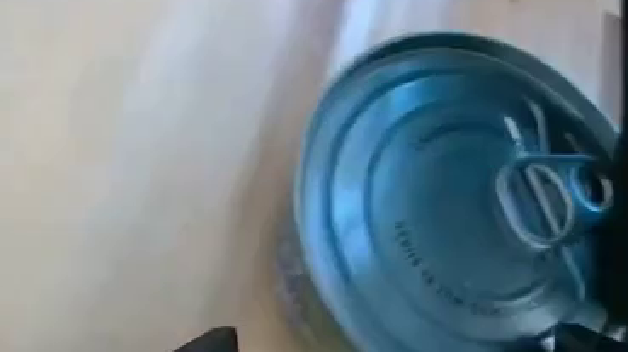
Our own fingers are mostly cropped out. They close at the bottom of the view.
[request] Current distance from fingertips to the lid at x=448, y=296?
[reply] Looks like 13 millimetres.
